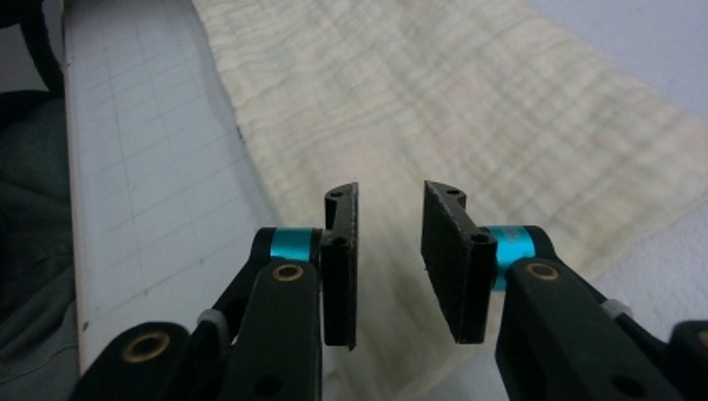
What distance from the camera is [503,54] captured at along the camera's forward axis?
6.79 inches

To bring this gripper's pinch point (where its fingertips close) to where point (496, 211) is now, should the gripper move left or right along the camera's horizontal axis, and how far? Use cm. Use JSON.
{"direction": "right", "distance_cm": 4.3}

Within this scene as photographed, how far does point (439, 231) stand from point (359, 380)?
0.06m

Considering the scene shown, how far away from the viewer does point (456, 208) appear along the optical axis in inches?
3.32

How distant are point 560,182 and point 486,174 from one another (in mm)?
26

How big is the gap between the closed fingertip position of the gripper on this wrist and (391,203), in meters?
0.03

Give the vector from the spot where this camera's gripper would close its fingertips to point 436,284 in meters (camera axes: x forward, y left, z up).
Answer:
(-0.023, -0.012, -0.014)

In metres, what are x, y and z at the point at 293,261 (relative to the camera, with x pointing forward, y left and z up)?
(0.070, 0.012, -0.012)

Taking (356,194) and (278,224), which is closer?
(356,194)

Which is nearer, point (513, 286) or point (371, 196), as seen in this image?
point (513, 286)

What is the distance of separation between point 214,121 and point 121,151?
2.03 inches

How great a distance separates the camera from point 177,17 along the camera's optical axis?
251 mm

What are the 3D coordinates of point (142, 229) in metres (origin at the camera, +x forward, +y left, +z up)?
(0.156, 0.091, -0.013)

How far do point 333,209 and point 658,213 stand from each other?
0.11 meters

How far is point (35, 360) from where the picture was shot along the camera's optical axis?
21.3 cm

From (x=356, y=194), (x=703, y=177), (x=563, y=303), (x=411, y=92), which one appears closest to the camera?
(x=563, y=303)

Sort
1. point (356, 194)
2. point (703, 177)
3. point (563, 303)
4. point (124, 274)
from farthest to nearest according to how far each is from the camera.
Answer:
point (124, 274), point (703, 177), point (356, 194), point (563, 303)

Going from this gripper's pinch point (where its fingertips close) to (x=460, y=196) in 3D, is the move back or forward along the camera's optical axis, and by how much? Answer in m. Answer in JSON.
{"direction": "back", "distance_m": 0.022}

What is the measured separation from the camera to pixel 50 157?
32.7 cm

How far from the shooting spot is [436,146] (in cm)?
15.1

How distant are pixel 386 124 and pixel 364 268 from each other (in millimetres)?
68

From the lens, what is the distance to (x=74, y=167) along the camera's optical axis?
0.613 feet

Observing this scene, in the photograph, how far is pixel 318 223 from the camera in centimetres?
13.2

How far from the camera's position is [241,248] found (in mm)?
142

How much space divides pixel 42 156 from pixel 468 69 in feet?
1.22

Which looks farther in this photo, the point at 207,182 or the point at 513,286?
the point at 207,182

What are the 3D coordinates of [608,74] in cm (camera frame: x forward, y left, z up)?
(15.4, -10.9, 5.4)
